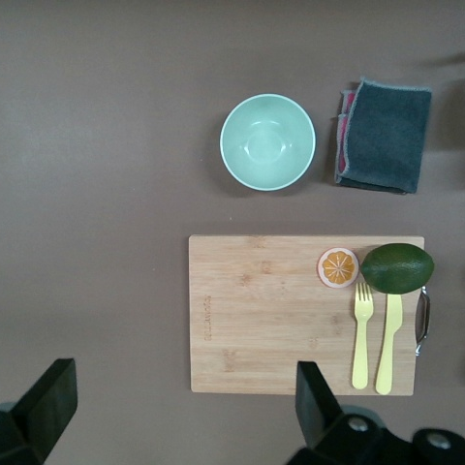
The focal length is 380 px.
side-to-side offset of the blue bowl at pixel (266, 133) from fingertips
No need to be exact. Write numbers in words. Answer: nine centimetres to the right
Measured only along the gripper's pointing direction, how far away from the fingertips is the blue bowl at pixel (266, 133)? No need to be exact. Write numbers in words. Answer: thirty-seven centimetres
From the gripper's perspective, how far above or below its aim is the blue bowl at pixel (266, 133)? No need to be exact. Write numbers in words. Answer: sixteen centimetres up
